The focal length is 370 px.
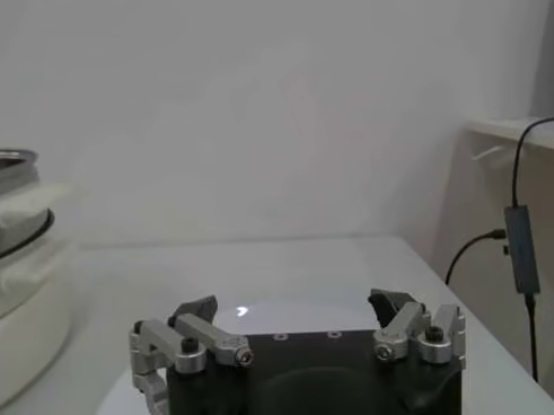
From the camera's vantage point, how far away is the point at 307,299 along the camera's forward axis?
52.9 centimetres

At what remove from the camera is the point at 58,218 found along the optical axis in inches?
27.88

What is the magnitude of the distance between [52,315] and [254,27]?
52.1 cm

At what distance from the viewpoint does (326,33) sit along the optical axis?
0.638m

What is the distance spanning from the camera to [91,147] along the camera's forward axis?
0.672 metres

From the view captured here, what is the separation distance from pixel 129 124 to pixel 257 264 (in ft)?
1.113

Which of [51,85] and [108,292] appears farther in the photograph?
[51,85]

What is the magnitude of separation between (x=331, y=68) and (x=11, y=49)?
1.759ft

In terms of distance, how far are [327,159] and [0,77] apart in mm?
584

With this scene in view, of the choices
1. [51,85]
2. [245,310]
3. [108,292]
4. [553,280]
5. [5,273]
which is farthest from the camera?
[553,280]

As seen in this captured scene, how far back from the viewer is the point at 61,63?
625mm

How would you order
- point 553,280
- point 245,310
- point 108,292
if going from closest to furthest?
point 245,310 < point 108,292 < point 553,280

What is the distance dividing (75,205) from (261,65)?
43.5 centimetres

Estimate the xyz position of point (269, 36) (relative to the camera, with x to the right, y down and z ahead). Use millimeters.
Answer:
(-14, -289, 633)

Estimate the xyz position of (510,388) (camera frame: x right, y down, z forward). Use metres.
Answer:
(0.230, 0.178, 0.360)

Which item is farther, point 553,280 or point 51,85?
point 553,280

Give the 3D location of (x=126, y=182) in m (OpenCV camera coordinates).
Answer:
(-0.281, -0.047, 0.694)

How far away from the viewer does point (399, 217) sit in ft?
2.467

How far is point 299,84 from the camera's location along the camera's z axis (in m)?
0.660

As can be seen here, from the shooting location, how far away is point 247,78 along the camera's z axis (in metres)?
0.652

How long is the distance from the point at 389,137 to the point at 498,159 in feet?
0.745

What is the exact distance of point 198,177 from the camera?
2.298 feet

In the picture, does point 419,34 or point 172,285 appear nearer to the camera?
point 172,285
